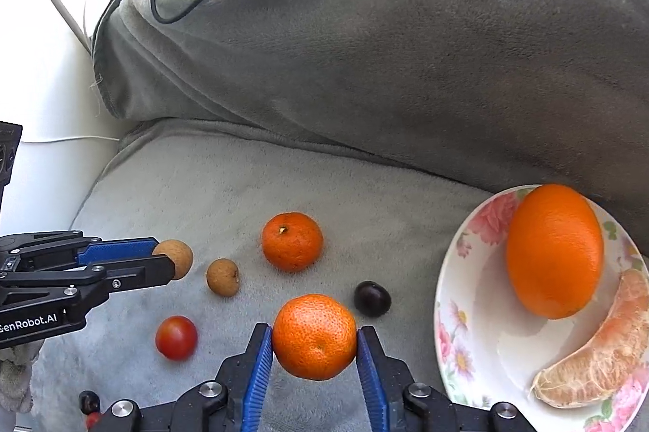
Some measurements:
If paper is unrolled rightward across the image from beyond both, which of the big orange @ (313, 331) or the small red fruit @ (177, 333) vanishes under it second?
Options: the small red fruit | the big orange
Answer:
the big orange
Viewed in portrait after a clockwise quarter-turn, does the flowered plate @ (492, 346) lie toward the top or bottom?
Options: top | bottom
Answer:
bottom
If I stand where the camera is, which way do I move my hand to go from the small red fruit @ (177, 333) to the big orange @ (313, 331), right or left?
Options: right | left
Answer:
right
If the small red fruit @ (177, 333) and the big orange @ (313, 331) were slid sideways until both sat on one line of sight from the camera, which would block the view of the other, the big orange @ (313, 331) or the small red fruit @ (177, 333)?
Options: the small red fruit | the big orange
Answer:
the big orange
